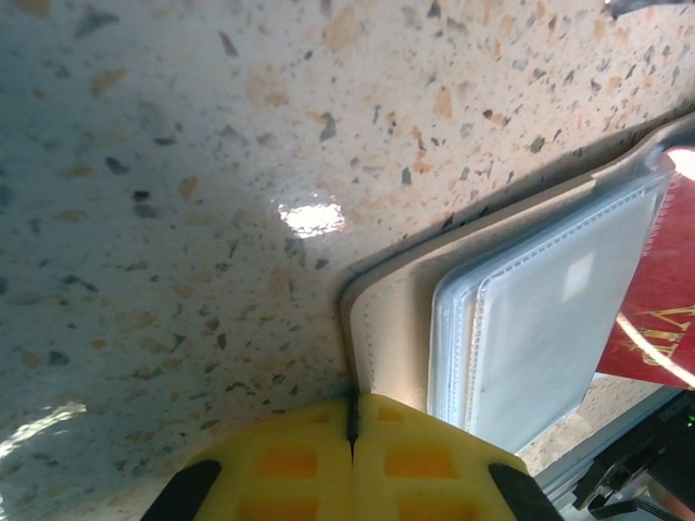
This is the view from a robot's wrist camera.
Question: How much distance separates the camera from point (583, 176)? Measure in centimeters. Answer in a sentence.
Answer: The camera sees point (583, 176) at a depth of 8.9 centimeters.

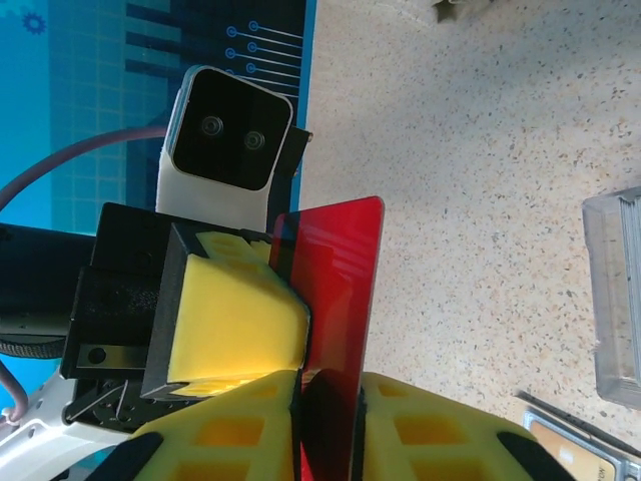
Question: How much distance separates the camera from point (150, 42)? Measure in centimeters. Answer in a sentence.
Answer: The camera sees point (150, 42) at a depth of 65.7 centimeters.

